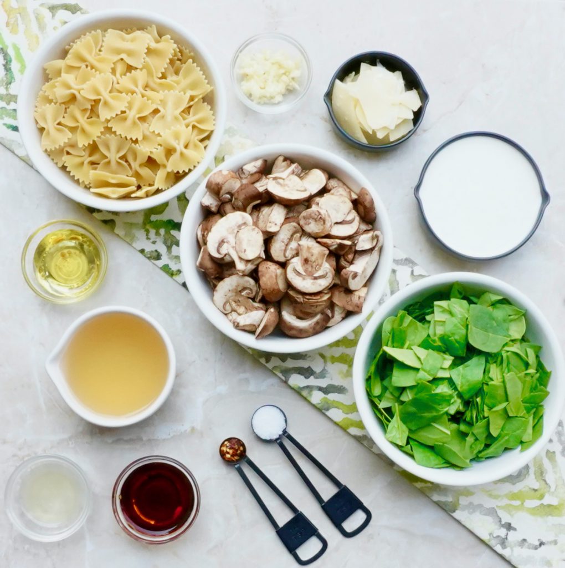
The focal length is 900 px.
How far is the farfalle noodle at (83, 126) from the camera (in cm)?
66.9
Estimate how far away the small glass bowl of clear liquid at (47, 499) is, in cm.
70.7
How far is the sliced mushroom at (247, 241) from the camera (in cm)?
62.1
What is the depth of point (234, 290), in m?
0.641
